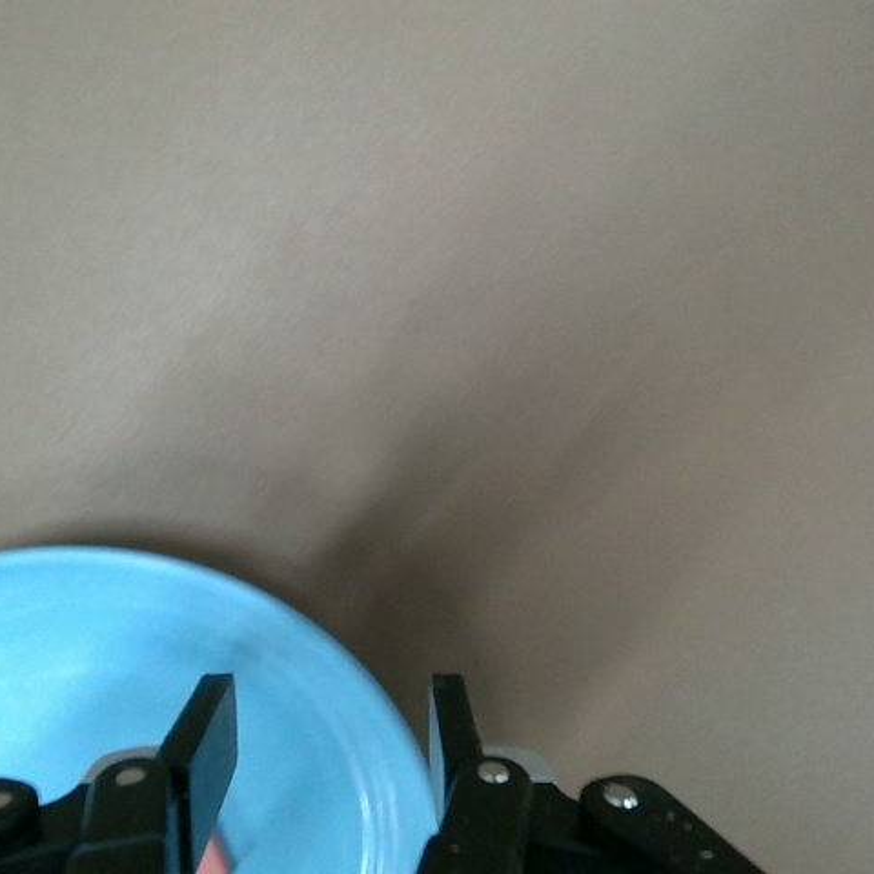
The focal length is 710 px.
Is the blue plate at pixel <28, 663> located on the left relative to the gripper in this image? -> yes
